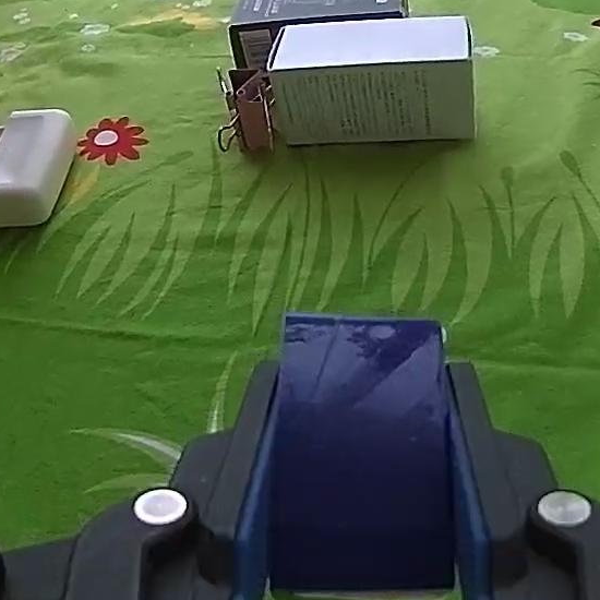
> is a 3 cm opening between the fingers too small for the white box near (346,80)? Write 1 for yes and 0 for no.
1
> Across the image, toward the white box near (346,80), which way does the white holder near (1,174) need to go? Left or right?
right
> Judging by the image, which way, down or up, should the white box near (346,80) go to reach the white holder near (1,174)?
down
